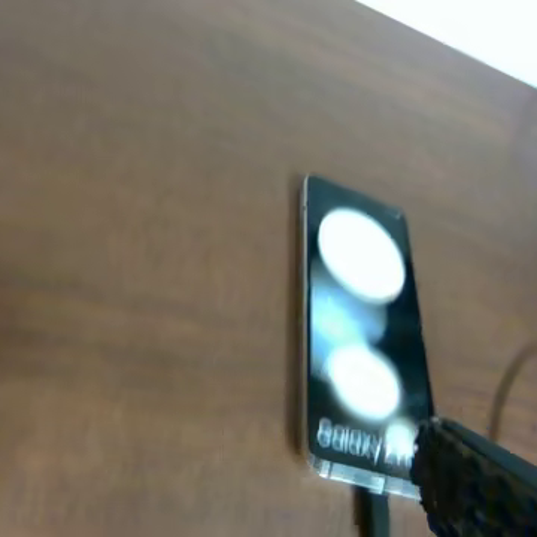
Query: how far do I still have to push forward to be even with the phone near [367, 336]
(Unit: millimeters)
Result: approximately 131 millimeters
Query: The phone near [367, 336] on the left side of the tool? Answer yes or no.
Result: no
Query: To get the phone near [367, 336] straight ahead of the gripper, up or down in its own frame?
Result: down
